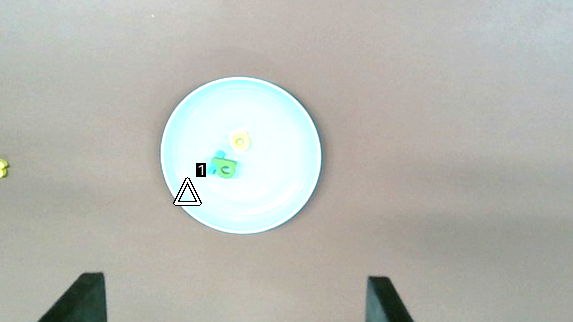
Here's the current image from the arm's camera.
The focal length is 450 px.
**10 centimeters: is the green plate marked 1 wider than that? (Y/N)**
Y

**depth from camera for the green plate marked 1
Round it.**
58 centimeters

